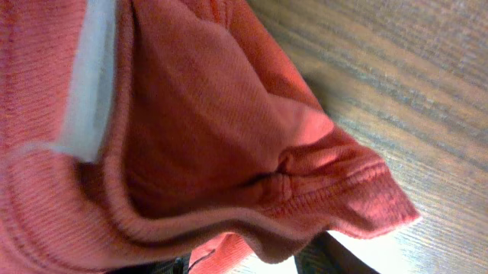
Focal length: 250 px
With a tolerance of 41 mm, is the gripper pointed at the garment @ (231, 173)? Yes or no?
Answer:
yes
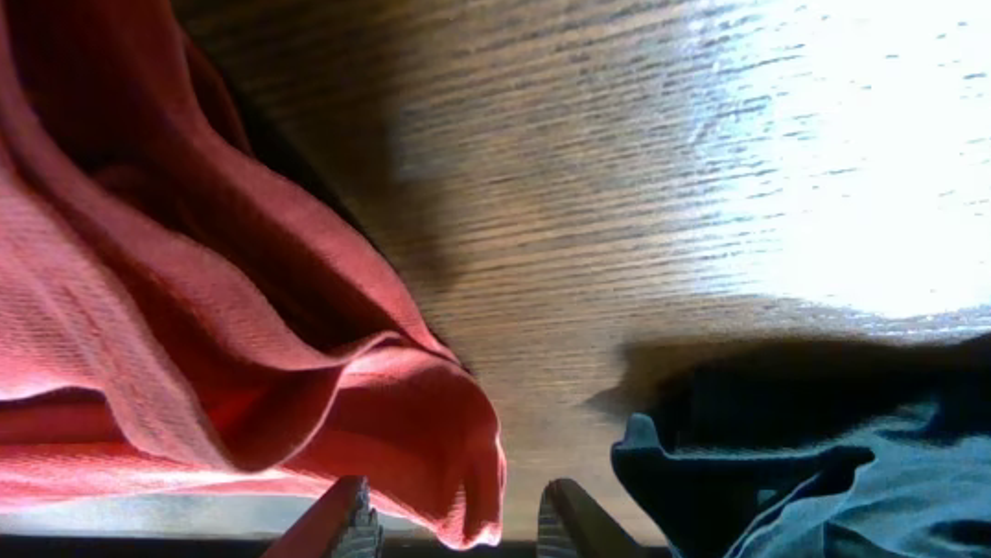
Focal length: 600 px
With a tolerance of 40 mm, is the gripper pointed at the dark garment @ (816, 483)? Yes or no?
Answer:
no
